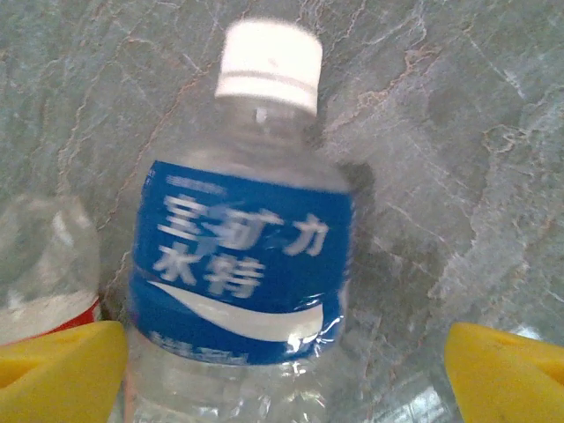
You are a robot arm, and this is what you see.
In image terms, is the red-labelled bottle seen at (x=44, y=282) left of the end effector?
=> yep
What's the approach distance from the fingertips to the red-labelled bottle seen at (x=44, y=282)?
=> Still 23 millimetres.
